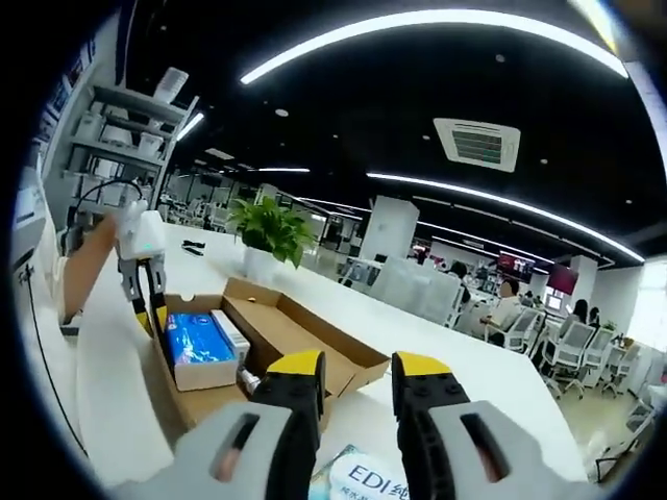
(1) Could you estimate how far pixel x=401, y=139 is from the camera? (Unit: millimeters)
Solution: About 2664 mm.
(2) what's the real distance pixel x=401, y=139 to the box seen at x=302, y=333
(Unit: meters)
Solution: They're about 2.958 m apart.
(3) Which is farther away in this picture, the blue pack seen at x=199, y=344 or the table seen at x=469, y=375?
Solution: That's the table.
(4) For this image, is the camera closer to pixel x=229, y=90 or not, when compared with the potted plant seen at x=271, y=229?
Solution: No
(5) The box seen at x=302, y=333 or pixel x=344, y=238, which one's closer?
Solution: The box seen at x=302, y=333 is nearer.
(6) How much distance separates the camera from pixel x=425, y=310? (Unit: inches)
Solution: 41.4 in, roughly.
